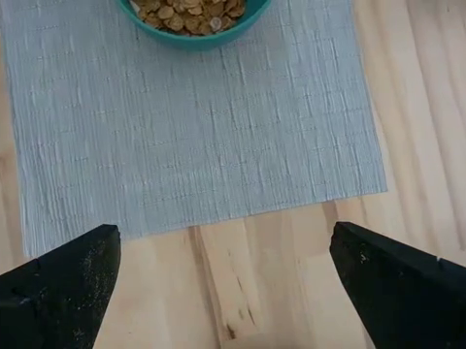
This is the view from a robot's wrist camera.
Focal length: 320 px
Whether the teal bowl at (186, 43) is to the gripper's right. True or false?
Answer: false
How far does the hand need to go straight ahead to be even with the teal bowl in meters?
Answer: 0.210 m or so.
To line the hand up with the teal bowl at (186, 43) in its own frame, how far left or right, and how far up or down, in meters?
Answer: You'd move 0.023 m left and 0.069 m up.
